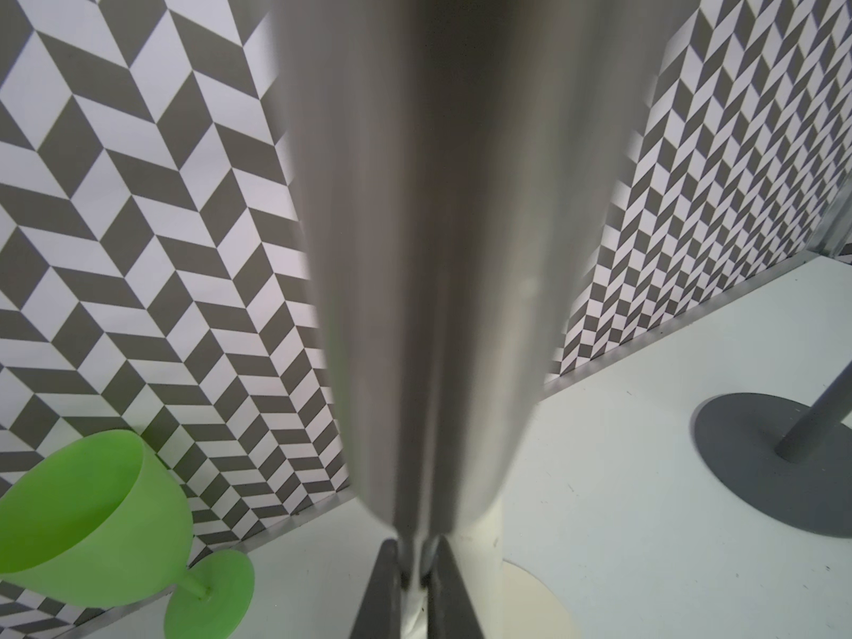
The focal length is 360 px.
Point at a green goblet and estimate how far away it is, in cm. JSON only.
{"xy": [80, 511], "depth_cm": 22.9}
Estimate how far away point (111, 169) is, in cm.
17.7
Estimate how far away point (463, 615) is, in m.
0.067
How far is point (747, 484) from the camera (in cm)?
31.5
